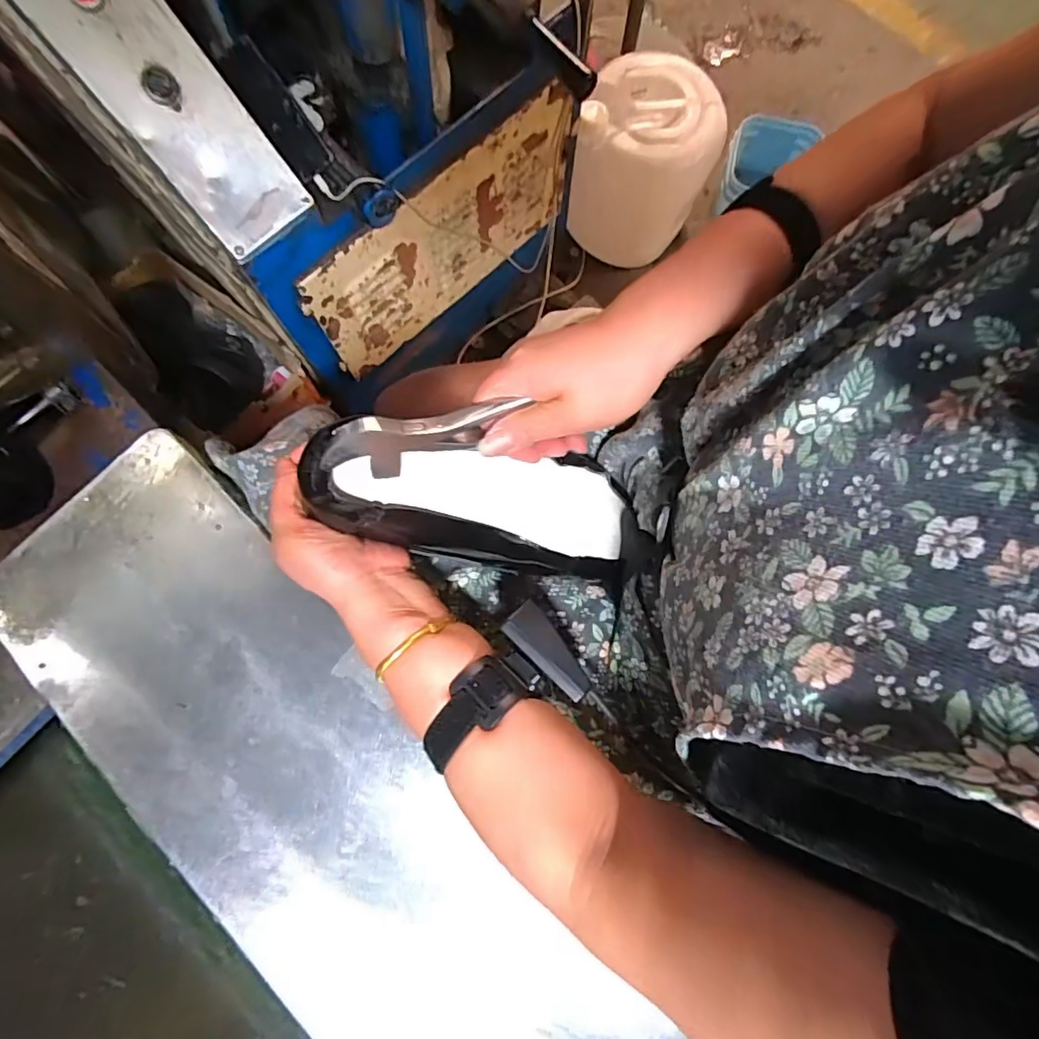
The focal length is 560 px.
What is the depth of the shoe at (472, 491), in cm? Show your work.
Opposite edges: (298, 480), (645, 540)
True span across the view: about 24.5 cm
Span in the image = sqrt((645 - 298)^2 + (540 - 480)^2) = 352 px
Depth = focal length * true span / span in the image = 560 * 24.5 / 352 = 39.0 cm
